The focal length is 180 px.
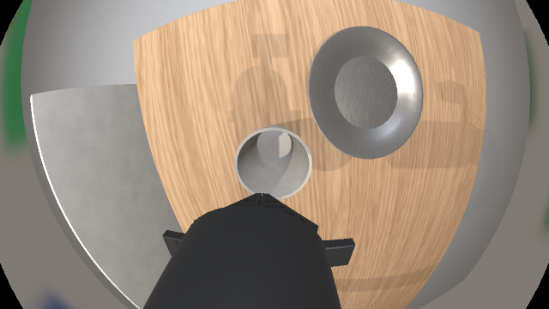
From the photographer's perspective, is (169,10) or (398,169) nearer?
(398,169)

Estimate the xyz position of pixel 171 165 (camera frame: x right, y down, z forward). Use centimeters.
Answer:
(-17.7, 1.8, 27.9)

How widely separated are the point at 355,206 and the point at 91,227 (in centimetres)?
64.1

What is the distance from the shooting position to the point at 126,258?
1.231ft

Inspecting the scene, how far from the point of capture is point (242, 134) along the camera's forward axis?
26.2cm

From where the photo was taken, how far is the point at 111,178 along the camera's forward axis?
402 mm

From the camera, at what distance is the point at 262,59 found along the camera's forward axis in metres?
0.228

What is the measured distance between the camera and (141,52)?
21.7 centimetres

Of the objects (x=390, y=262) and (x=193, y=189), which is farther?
(x=390, y=262)

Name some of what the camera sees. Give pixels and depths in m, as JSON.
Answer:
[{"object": "plate", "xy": [364, 92], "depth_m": 0.235}, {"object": "cup", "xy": [273, 162], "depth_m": 0.264}]

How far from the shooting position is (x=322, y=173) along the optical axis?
28.0 centimetres

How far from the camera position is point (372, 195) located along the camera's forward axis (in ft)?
0.962

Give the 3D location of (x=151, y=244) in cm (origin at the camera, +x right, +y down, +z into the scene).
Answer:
(-45.4, 33.1, 51.5)

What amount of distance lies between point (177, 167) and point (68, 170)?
0.347 metres

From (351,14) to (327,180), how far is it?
0.870ft

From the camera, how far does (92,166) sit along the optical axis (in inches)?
12.95

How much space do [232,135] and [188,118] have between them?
7.4 cm

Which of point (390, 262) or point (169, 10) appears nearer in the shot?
point (390, 262)
